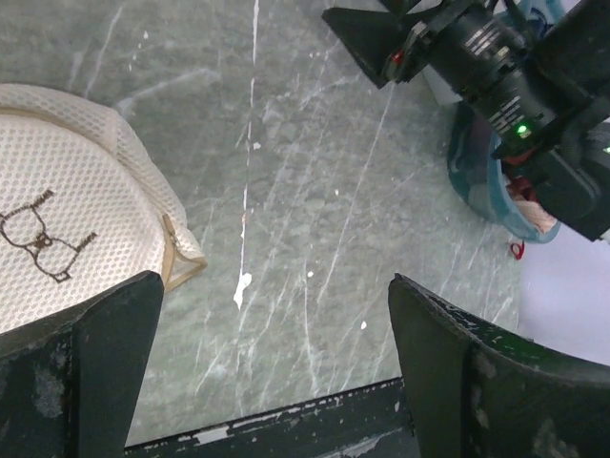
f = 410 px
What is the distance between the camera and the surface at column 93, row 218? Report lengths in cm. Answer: Maybe 26.6 cm.
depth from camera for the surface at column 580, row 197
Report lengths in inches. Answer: Roughly 11.8 in from the viewpoint.
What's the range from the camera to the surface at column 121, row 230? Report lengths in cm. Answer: Its depth is about 27.7 cm.
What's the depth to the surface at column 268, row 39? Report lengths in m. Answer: 0.391 m or so.
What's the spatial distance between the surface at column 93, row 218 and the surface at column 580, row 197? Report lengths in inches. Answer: About 13.4 in.
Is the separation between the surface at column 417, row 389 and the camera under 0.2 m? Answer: Yes
